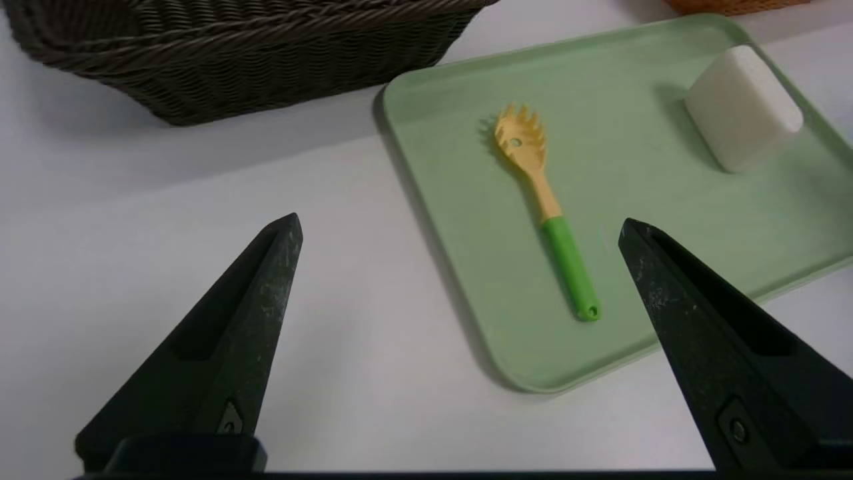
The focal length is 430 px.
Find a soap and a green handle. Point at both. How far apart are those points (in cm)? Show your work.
Soap: at (742, 107), depth ≈ 33.2 cm
Green handle: at (555, 225), depth ≈ 30.3 cm
Difference in the image plane ≈ 18.2 cm
Depth difference = 33.2 - 30.3 = 2.9 cm
Total distance = sqrt(difference in the image plane^2 + depth difference^2) = sqrt(18.2^2 + 2.9^2) = 18.4 cm
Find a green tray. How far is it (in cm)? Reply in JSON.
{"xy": [762, 221], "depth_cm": 34.2}
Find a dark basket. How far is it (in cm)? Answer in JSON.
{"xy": [211, 59], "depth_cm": 25.0}
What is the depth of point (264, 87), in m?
0.30
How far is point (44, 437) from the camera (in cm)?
22.9
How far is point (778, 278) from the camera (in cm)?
32.1
